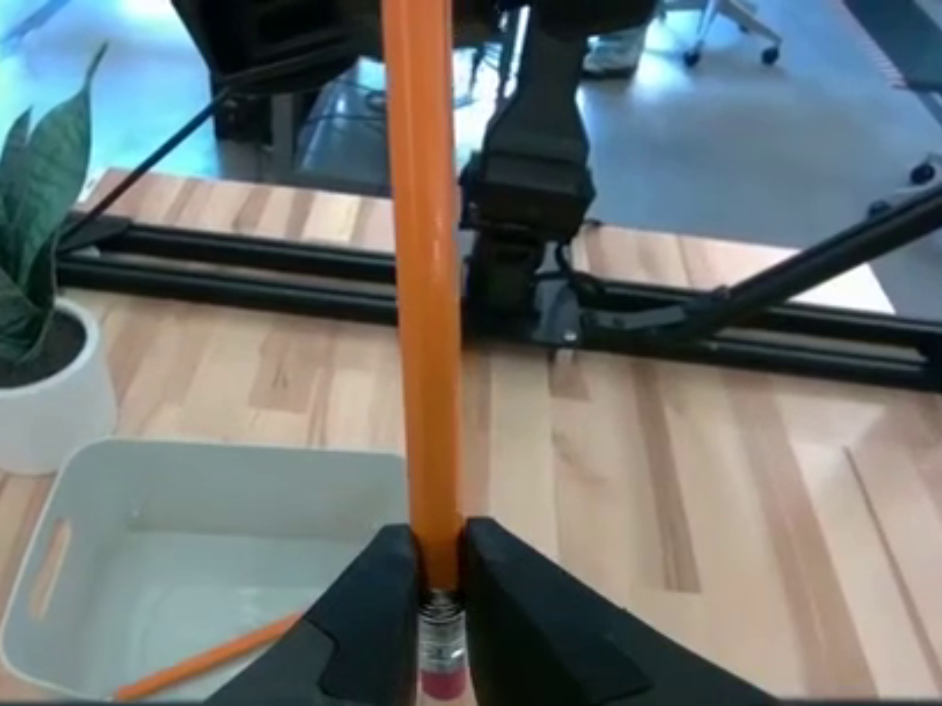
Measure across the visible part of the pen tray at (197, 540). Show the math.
Actual span ≈ 11.4 cm
Opposite edges: (197, 653), (208, 445)
Span in pixels = √((208 - 197)² + (653 - 445)²) = 208 px
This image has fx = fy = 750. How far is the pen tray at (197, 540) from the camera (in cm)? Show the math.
Distance from the camera = focal length · actual span / span in pixels = 750 · 11.4 / 208 = 41.1 cm
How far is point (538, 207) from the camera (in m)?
0.51
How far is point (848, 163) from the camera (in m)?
2.59
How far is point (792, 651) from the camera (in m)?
0.43
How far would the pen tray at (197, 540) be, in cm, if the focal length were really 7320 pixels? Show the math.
Distance from the camera = focal length · actual span / span in pixels = 7320 · 11.4 / 208 = 401.2 cm
